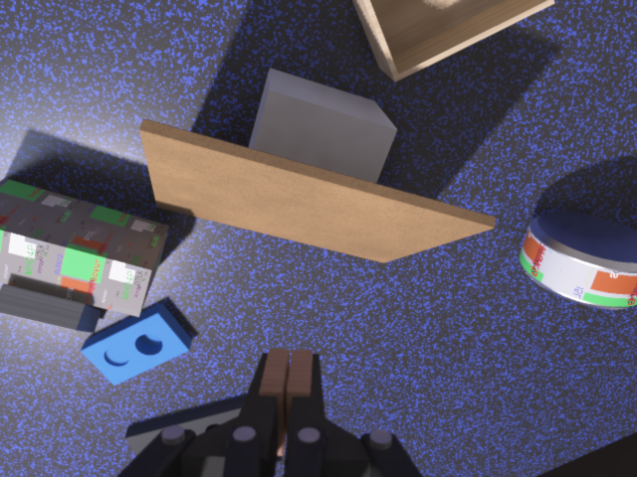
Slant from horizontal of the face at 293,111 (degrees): 0 degrees
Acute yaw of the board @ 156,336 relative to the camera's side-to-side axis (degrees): 27 degrees
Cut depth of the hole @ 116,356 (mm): 3 millimetres
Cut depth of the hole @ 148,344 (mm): 12 millimetres
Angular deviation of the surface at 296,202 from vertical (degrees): 38 degrees
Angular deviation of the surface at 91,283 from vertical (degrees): 90 degrees
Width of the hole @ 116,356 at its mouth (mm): 19 millimetres
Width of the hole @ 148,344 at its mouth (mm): 21 millimetres
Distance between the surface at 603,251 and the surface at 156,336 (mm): 323 millimetres
